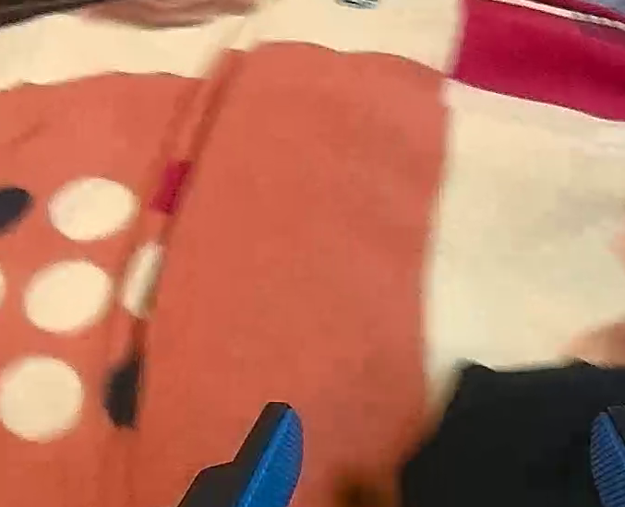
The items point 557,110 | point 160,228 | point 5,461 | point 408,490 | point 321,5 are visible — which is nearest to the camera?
point 408,490

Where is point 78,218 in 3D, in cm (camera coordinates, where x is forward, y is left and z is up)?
(22.4, 9.9, 1.5)

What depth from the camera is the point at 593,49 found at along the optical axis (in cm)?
27.8

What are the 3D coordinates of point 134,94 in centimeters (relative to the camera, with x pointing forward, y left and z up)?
(26.8, 9.2, 7.8)

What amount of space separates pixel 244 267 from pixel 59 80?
0.18m

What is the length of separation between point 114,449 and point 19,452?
1.53 inches

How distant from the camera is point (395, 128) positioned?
0.23 meters

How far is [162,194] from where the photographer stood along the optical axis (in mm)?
220

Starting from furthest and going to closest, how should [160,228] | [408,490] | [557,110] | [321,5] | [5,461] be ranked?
[321,5], [557,110], [160,228], [5,461], [408,490]

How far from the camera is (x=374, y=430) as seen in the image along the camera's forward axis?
0.16m

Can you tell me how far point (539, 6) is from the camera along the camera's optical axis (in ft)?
1.08

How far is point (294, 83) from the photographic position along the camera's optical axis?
243mm

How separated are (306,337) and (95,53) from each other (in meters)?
0.22

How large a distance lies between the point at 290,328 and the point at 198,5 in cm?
24.3

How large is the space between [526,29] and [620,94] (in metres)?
0.07

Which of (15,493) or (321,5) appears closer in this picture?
(15,493)

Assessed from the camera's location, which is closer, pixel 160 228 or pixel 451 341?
pixel 451 341

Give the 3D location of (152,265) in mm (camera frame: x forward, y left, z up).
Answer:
(200, 58, -4)

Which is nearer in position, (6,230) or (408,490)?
(408,490)

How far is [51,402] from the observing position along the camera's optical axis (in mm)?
178

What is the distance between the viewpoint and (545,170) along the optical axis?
0.22 meters

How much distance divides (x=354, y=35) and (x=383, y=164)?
0.301ft

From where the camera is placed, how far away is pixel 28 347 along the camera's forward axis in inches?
7.54
